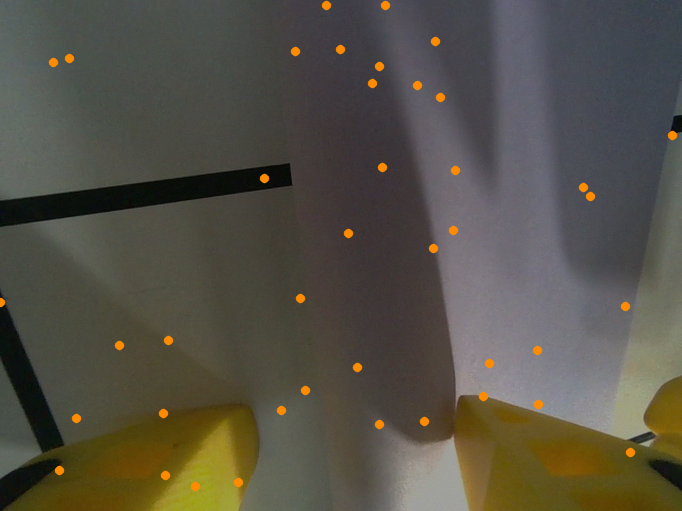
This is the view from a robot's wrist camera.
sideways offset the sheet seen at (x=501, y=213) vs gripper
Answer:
Right 1.2 inches.
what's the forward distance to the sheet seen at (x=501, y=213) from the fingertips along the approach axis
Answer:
0.5 inches.
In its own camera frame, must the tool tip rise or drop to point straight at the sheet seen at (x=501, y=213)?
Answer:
Up.
